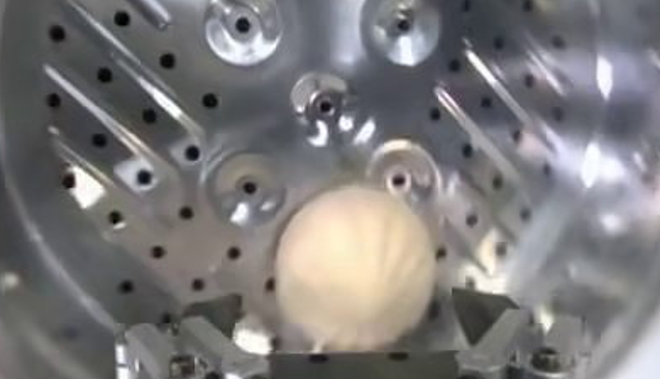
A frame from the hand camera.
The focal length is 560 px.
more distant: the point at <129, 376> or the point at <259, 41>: the point at <259, 41>
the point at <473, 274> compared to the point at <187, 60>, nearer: the point at <187, 60>
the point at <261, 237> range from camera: 27.1cm
